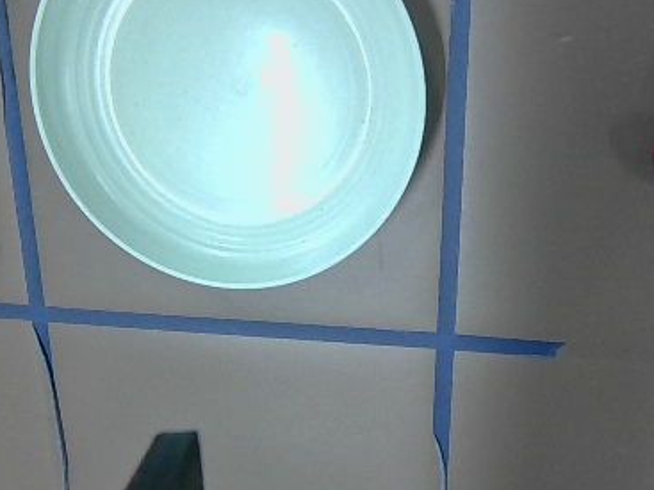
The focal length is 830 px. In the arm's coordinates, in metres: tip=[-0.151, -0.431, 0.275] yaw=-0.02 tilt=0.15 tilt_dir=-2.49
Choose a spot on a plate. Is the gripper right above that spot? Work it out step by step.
Plate: pixel (227, 70)
Spot straight below the gripper: (489, 161)
Offset right in the image ≈ -0.130 m
Offset up in the image ≈ 0.047 m
Image right, in the arm's axes = (cos(yaw), sin(yaw)) = (cos(-0.02), sin(-0.02)) = (1.000, -0.020)
Image up, in the arm's axes = (-sin(yaw), cos(yaw)) = (0.020, 1.000)
Move = offset right * image right + offset up * image up = -0.130 * (1.000, -0.020) + 0.047 * (0.020, 1.000) = (-0.129, 0.050) m
Goal = tip + move = (-0.151, -0.431) + (-0.129, 0.050) = (-0.280, -0.381) m
Distance to move = sqrt((-0.129)^2 + 0.050^2) = 0.138 m
Lined up (within 0.02 m)? 0.138 >= 0.02, so no
